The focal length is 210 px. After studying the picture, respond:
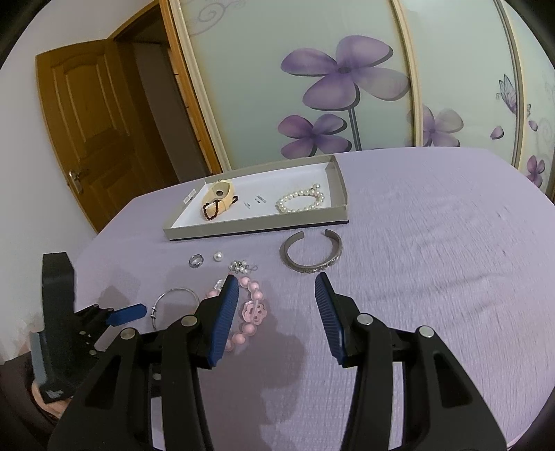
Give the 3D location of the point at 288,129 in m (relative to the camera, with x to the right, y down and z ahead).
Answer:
(0.045, -0.367, 0.765)

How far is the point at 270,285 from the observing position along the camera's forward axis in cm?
22.1

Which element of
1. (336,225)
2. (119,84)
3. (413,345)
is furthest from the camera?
(119,84)

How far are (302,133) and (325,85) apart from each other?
212 millimetres

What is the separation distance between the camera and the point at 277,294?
0.21 m

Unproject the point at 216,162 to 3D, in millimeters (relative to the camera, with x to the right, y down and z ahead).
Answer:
(-260, -268, 864)

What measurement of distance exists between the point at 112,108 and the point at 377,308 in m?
1.89

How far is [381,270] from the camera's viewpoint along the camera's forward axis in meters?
0.20

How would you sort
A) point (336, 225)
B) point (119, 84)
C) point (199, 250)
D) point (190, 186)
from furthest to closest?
point (119, 84)
point (190, 186)
point (199, 250)
point (336, 225)

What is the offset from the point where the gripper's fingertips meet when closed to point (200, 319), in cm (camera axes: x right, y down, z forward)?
(-3.2, 0.2, -5.2)

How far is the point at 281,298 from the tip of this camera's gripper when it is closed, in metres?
0.08

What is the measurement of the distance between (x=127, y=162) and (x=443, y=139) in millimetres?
1979

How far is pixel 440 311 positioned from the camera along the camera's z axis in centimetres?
13.9

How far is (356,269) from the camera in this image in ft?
0.68

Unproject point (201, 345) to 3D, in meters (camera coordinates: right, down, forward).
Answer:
(-0.028, 0.044, 0.066)

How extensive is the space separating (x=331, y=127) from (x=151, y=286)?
76.3 centimetres

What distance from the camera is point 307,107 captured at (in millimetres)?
700

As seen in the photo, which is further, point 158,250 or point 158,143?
point 158,143

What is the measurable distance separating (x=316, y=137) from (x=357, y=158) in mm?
391

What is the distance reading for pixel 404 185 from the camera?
30.9 cm

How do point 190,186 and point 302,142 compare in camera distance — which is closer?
point 190,186

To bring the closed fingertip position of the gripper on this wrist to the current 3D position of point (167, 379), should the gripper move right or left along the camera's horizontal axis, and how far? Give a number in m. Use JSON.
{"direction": "left", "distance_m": 0.034}

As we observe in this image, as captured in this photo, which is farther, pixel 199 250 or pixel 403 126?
pixel 403 126

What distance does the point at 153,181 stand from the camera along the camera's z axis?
1578 mm

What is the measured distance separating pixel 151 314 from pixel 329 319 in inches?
8.93

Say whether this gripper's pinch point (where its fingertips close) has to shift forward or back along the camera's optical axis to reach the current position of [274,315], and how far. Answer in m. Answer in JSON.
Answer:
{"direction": "forward", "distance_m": 0.060}

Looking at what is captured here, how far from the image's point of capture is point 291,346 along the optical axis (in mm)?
160
